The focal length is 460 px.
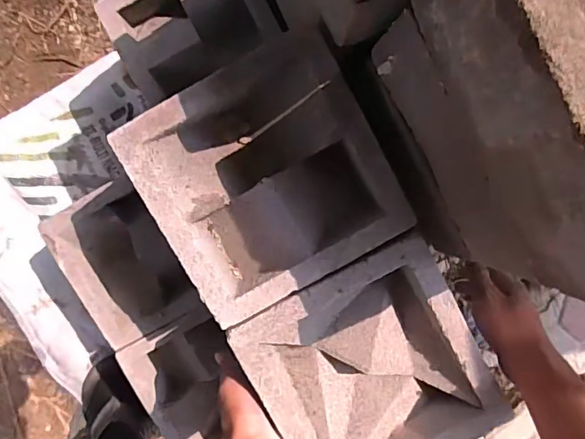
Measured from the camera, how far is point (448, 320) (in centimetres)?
42.0

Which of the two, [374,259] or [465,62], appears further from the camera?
[374,259]

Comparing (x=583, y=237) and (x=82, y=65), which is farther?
(x=82, y=65)

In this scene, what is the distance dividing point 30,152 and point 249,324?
586 mm

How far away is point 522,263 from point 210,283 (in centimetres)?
24.7

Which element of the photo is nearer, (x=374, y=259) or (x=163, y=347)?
(x=374, y=259)

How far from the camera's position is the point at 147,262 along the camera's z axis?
61.3 centimetres

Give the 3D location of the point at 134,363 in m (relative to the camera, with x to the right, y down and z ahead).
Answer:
(-0.217, 0.199, 0.628)

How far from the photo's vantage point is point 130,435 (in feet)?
2.577

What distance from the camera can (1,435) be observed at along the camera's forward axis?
0.836 m

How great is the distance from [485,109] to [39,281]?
2.616 ft

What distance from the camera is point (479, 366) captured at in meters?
0.427

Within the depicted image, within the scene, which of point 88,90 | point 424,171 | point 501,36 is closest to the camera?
point 501,36

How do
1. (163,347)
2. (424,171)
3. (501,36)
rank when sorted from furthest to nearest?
1. (163,347)
2. (424,171)
3. (501,36)

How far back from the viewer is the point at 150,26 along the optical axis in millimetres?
632

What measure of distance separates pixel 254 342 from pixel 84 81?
599mm

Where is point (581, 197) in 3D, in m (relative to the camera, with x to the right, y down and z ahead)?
(0.135, -0.010, 0.218)

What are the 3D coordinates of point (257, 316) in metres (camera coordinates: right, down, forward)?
(-0.031, 0.088, 0.415)

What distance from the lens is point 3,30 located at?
0.785 metres

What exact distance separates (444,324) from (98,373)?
0.654 metres

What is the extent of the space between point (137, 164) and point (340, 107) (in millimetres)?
180

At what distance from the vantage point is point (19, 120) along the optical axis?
0.786 m

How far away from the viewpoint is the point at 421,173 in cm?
40.8
